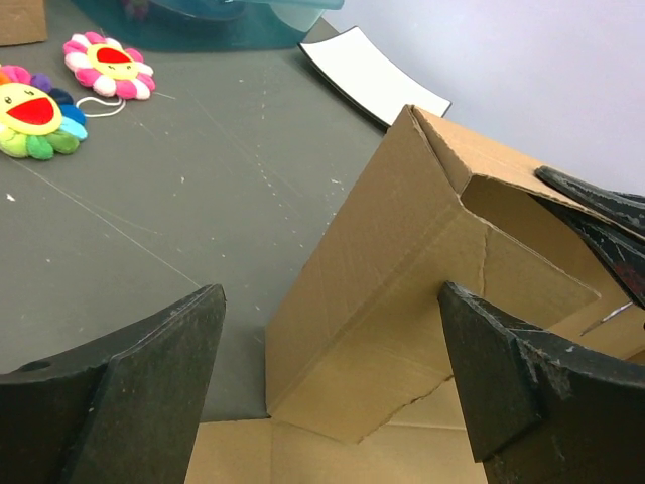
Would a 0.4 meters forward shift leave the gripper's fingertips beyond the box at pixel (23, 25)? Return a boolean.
true
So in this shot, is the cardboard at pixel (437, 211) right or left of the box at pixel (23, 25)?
right
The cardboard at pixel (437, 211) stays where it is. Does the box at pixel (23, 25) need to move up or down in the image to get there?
down
